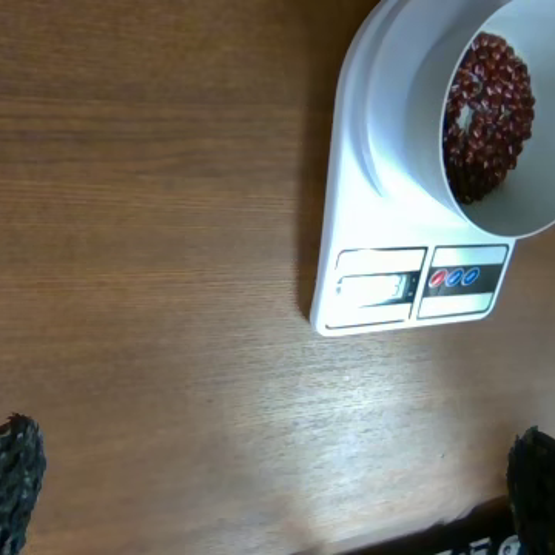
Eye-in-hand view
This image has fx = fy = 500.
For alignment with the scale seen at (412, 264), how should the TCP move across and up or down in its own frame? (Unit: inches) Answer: right 3.3 in and down 2.6 in
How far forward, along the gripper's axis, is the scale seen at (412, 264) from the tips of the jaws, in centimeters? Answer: ~22.9 cm
